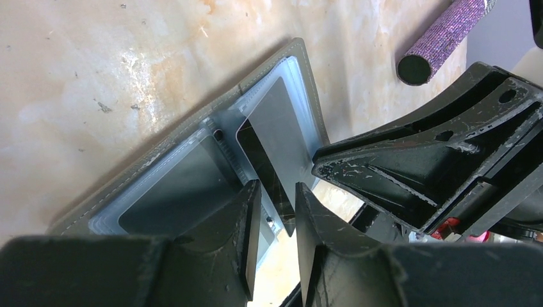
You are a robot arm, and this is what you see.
The point at column 359, row 47 is at a depth of 0.236 m.
The distance from the camera to the point at column 275, row 94 is 0.156 m.
The point at column 299, row 150 and the point at column 426, row 55 sit about 0.187 m from each other.
The depth of the point at column 426, row 55 is 0.272 m.
Going straight from the point at column 260, row 61 to the point at column 474, row 72 covers 0.131 m.
The estimated depth of the point at column 260, row 61 from the camera is 0.161 m.
A string stretched from the point at column 460, row 209 to the point at column 275, row 94 would measure 0.129 m.
